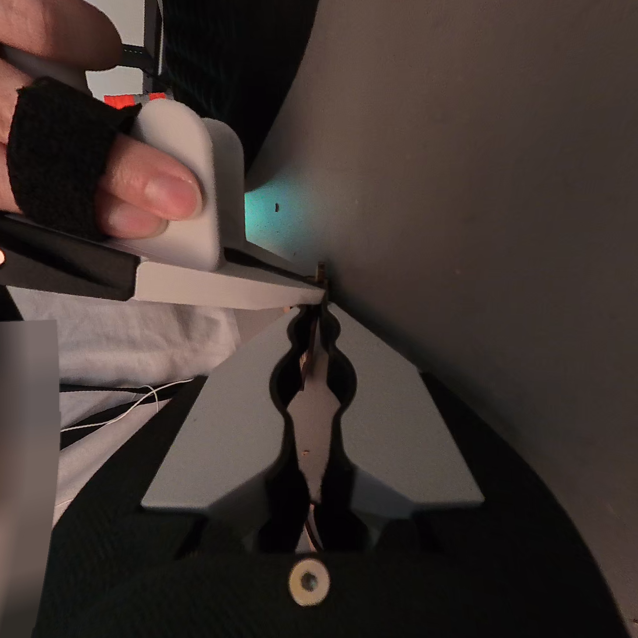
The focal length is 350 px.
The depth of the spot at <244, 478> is 0.07 metres.
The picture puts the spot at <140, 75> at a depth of 1.78 metres.
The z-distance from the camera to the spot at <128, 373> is 0.35 metres.
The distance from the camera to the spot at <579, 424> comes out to 0.08 metres.
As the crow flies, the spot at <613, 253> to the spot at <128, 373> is 0.39 metres.
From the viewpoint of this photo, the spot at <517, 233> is 0.08 metres away.
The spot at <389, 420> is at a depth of 0.08 metres.
